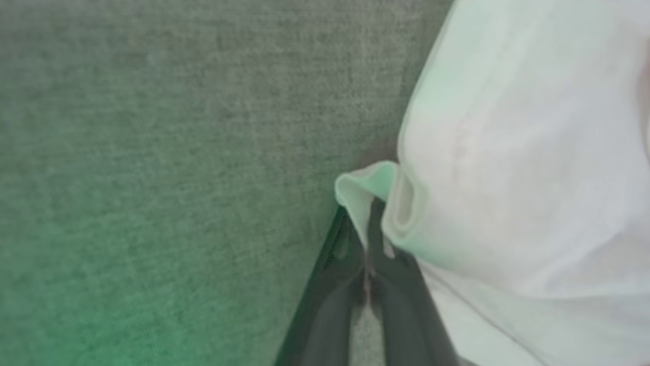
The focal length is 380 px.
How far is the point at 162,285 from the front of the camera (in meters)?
0.081

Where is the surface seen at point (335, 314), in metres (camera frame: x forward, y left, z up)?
(0.068, -0.002, -0.022)

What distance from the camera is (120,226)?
0.076 m

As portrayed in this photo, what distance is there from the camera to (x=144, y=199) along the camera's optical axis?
0.246ft

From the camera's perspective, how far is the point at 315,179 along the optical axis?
3.11 inches

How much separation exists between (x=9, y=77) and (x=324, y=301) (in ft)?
0.212

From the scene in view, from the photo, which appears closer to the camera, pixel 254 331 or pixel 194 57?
pixel 194 57

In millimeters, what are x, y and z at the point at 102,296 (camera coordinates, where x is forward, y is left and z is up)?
(80, 43, -22)

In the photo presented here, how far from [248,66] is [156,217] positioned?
0.109 feet

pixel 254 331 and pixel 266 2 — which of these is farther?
pixel 254 331

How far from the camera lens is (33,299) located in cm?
7.8

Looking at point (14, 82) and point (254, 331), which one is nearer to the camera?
point (14, 82)

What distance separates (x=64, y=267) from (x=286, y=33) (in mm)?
60

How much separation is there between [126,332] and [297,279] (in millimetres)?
35

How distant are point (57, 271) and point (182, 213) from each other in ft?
0.082

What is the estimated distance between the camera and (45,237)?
75mm

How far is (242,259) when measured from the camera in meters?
0.082

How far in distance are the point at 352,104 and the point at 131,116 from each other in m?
0.041

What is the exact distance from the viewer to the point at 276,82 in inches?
2.82

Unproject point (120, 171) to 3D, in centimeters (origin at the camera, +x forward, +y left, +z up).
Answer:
(7.3, 3.7, 0.2)

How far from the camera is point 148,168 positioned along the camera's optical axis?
7.3 centimetres
